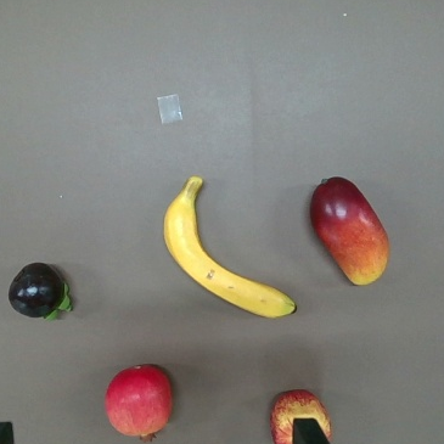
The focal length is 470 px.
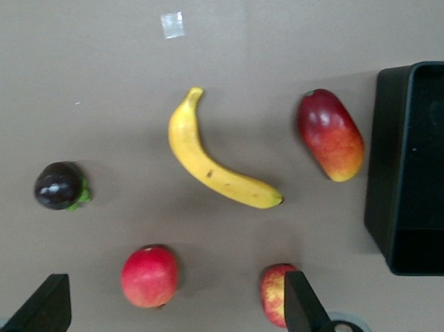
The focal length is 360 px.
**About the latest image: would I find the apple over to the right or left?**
left

